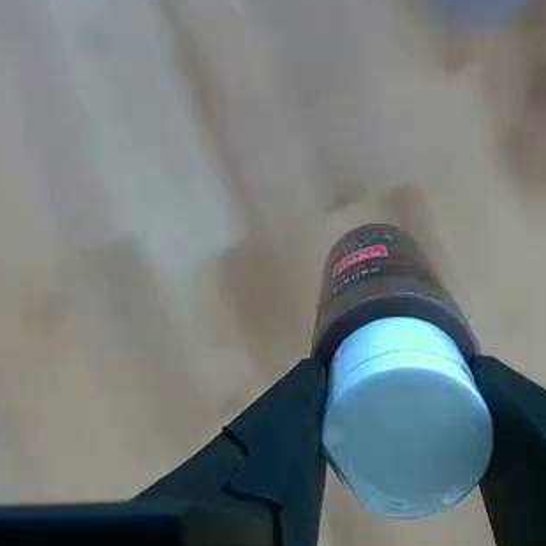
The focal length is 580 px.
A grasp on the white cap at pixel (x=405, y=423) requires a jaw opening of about 1.0 inches.
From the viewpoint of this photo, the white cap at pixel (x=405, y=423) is 3.4 inches away.
